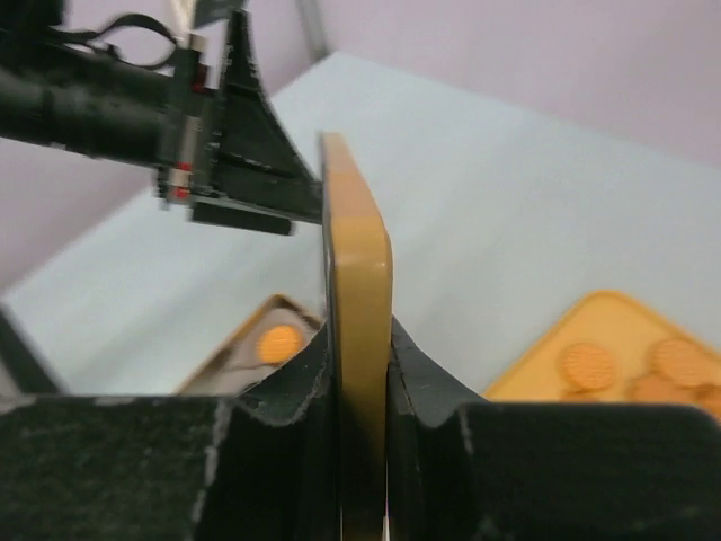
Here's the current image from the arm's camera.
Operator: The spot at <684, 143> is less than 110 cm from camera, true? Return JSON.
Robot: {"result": true}
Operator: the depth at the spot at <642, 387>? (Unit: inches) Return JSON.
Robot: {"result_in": 15.4}
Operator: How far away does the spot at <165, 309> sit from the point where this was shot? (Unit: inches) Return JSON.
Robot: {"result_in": 21.6}
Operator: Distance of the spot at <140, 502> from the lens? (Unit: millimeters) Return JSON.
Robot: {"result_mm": 30}
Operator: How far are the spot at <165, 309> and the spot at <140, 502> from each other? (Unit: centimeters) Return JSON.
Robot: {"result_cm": 56.9}
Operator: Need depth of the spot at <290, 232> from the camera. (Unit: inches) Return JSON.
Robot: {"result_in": 14.0}
